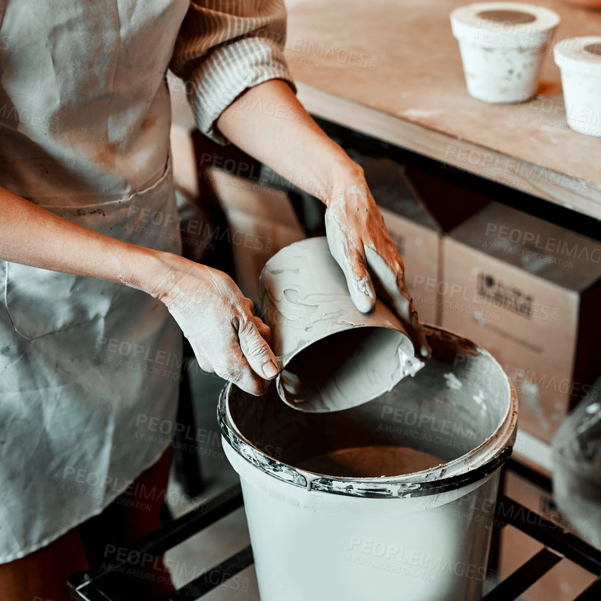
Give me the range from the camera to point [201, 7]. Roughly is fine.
1.3 metres.
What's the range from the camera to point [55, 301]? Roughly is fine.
1.3 metres.
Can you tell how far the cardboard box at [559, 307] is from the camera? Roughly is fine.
1.7 metres.
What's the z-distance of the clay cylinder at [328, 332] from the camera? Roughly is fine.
1.2 metres.
